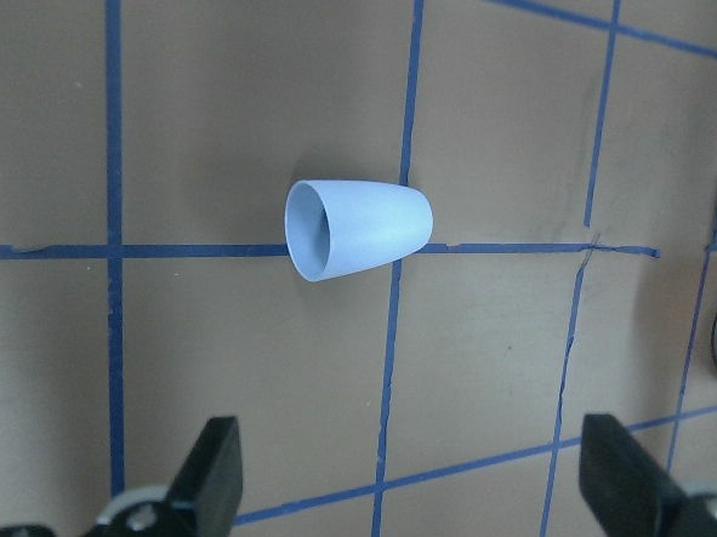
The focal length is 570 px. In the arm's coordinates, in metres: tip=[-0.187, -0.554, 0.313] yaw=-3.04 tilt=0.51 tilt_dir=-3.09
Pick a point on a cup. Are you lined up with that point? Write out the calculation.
Cup: pixel (347, 227)
Spot straight below the gripper: (186, 258)
Error right in the picture ≈ 0.103 m
Error up in the picture ≈ 0.024 m
Picture right, in the arm's axes = (cos(yaw), sin(yaw)) = (cos(-3.04), sin(-3.04)) = (-0.995, -0.101)
Picture up, in the arm's axes = (-sin(yaw), cos(yaw)) = (0.101, -0.995)
Move = error right · picture right + error up · picture up = 0.103 · (-0.995, -0.101) + 0.024 · (0.101, -0.995) = (-0.100, -0.034) m
New position = tip + move = (-0.187, -0.554) + (-0.100, -0.034) = (-0.287, -0.588) m
Distance to move = √((-0.100)² + (-0.034)²) = 0.106 m
Lined up (within 0.02 m)? 0.106 ≥ 0.02, so no
